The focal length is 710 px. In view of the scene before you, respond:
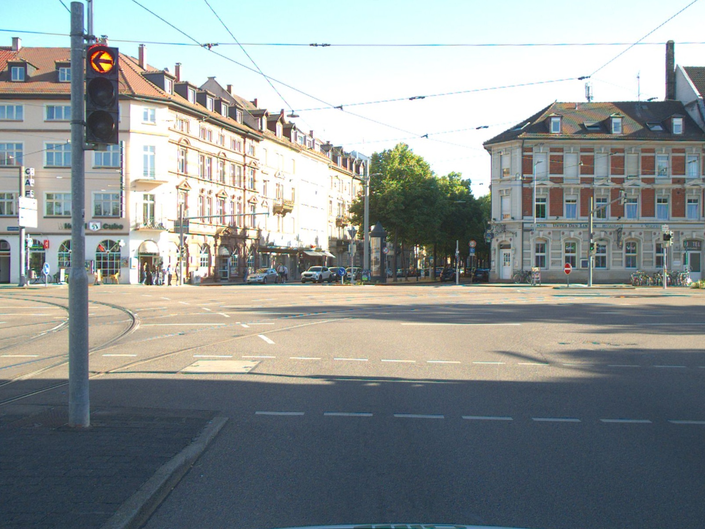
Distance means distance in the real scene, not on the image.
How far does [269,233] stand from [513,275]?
30966 millimetres

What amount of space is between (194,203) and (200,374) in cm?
5627

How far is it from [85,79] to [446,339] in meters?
8.82

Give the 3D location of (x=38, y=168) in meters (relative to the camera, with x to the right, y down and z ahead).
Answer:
(-25.18, -7.34, 57.68)

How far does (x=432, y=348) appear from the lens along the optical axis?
39.8 ft

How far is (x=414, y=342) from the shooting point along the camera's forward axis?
42.9 ft

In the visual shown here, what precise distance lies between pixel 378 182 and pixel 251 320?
172ft

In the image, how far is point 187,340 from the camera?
12.9 metres

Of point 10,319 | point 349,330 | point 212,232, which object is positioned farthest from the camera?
point 212,232

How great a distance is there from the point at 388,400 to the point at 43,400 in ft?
11.8

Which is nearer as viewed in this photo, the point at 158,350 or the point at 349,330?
the point at 158,350

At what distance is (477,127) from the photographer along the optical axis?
886 inches

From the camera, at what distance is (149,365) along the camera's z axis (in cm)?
987

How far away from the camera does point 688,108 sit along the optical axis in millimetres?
60319

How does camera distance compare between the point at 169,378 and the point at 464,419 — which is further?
the point at 169,378

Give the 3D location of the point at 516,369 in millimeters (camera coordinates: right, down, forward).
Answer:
(2326, 1415, 10035)

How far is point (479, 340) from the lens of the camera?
13489mm

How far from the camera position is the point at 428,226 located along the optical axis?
69.8 meters

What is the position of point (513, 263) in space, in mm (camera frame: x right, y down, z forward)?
(13151, -54, 57862)

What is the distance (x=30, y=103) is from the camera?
57.8 metres

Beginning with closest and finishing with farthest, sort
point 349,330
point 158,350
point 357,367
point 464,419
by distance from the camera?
point 464,419
point 357,367
point 158,350
point 349,330

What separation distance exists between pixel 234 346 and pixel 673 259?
53.4m

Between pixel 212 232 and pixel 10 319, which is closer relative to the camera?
pixel 10 319
